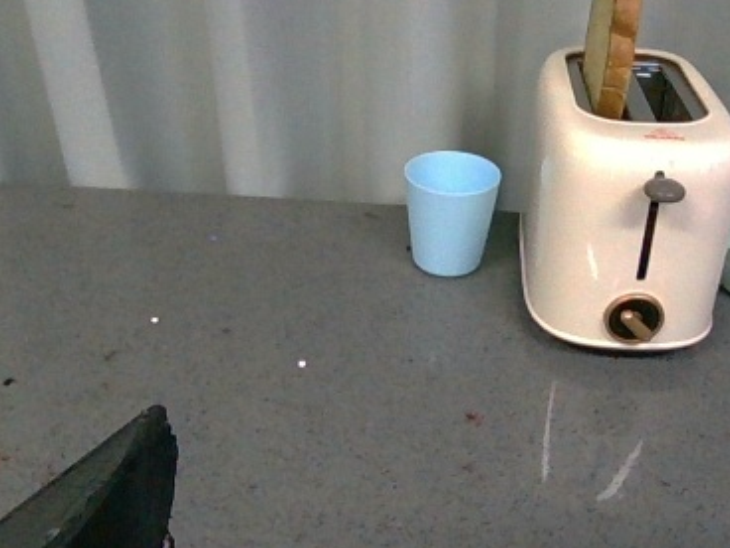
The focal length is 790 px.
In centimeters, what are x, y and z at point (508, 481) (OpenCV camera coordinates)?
(8.5, 12.2, 46.3)

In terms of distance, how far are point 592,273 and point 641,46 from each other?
10.65 inches

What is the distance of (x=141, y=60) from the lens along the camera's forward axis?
28.86 inches

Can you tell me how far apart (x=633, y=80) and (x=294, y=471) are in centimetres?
39.1

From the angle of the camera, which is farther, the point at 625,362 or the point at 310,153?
the point at 310,153

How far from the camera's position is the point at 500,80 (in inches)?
28.07

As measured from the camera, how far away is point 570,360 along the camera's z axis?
1.840ft

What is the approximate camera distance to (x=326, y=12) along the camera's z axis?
0.689 meters

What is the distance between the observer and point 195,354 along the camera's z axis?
0.573 meters

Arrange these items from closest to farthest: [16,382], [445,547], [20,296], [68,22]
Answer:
[445,547]
[16,382]
[20,296]
[68,22]

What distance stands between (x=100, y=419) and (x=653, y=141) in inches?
15.38

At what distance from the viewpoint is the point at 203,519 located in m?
0.444

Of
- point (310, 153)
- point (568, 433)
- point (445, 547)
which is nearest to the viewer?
point (445, 547)

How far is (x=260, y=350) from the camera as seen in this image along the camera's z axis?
57.4 centimetres

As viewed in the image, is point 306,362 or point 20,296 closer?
point 306,362

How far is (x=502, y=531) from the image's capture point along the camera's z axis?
1.416 feet

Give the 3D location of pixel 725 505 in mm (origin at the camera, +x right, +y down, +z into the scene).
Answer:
(209, 134, 443)

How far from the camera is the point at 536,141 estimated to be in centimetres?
57.7

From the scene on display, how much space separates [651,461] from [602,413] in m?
0.049

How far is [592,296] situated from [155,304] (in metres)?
0.329

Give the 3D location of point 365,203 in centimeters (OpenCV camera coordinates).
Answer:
(0.2, -6.8, 77.4)

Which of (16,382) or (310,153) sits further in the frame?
(310,153)

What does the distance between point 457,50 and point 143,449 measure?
0.642 meters
